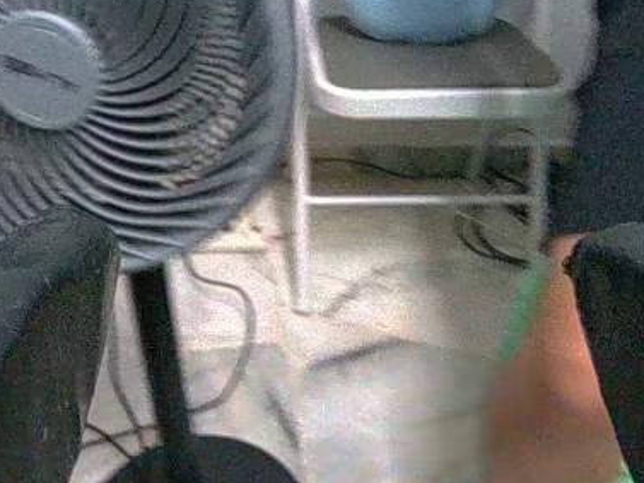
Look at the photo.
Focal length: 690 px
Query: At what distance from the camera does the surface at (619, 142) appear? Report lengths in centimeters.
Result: The camera is 48.7 centimetres from the surface at (619, 142).
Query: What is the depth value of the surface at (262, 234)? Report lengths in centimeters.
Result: Looks like 129.8 centimetres.
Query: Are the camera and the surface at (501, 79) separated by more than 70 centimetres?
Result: Yes
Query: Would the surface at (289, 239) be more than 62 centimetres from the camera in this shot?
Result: Yes
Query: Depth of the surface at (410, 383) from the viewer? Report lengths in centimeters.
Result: The depth is 104.1 centimetres.
